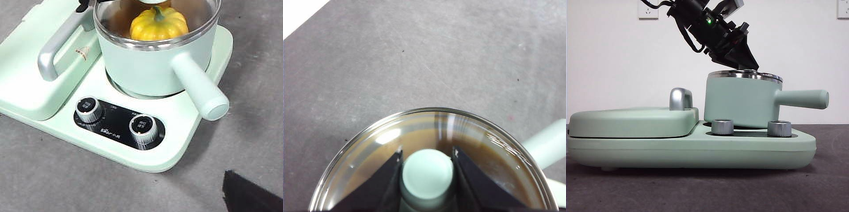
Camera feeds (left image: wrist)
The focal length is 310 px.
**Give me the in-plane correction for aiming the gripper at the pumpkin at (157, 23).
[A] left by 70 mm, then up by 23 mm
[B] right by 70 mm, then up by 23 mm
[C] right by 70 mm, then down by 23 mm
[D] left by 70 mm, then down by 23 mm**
B

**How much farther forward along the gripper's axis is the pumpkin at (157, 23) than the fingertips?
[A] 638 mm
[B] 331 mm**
B

